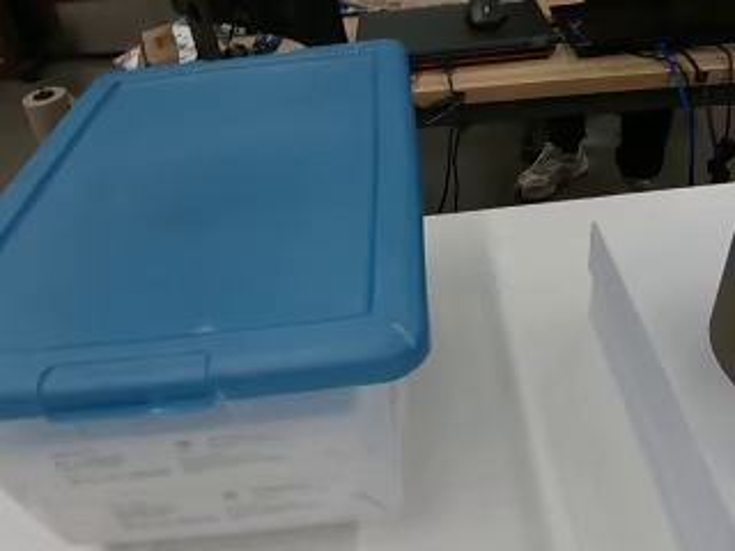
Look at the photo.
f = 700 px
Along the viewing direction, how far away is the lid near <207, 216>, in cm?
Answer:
44.2 centimetres
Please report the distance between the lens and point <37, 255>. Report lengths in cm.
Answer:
42.6 centimetres
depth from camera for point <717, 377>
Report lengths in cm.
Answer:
43.5 centimetres
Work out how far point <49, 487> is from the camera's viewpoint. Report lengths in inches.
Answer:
16.0 inches
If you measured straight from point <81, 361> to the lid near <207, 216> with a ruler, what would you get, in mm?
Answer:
132 millimetres
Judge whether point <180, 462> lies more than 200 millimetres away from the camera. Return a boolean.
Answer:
true
